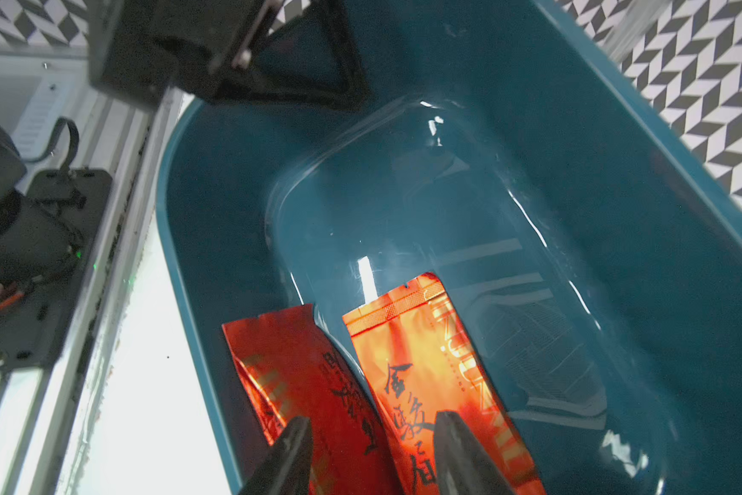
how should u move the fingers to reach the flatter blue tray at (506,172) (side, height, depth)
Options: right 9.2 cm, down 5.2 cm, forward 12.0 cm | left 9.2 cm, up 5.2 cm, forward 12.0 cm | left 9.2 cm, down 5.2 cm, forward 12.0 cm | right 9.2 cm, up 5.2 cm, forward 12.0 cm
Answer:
right 9.2 cm, up 5.2 cm, forward 12.0 cm
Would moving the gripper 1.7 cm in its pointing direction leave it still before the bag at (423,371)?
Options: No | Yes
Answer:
Yes
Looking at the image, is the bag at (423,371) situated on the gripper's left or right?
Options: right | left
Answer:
right
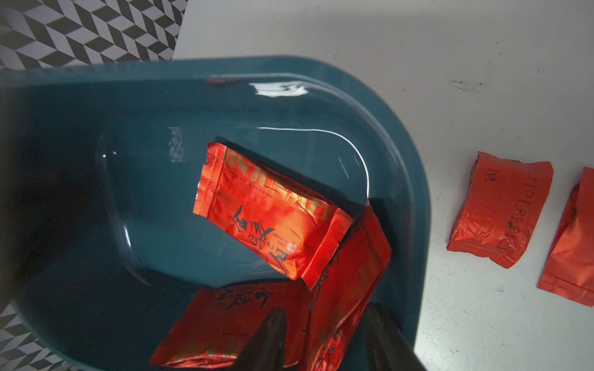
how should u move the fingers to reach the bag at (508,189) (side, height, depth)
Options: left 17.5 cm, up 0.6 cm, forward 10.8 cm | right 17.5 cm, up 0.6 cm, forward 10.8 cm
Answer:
right 17.5 cm, up 0.6 cm, forward 10.8 cm
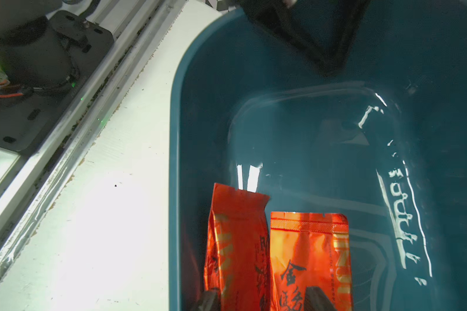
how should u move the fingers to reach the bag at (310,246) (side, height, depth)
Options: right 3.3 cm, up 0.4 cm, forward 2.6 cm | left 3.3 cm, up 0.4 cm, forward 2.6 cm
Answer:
right 3.3 cm, up 0.4 cm, forward 2.6 cm
